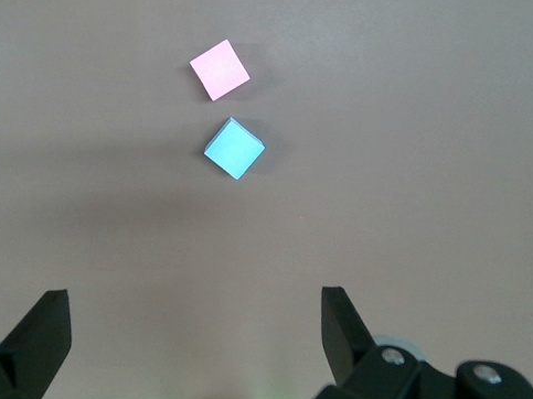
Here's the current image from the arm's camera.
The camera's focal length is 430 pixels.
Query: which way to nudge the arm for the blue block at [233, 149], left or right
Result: right
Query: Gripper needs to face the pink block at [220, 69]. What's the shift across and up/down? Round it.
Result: right: 1 cm, up: 11 cm
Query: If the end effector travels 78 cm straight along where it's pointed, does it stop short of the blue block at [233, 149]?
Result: no
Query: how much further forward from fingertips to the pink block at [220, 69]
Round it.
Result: 43 cm
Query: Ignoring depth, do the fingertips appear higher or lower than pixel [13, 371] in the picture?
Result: higher
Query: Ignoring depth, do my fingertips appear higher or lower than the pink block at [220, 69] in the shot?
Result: lower
